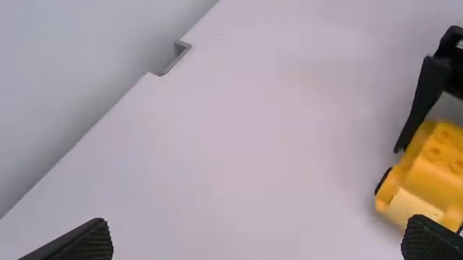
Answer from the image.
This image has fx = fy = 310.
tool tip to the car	17.2 cm
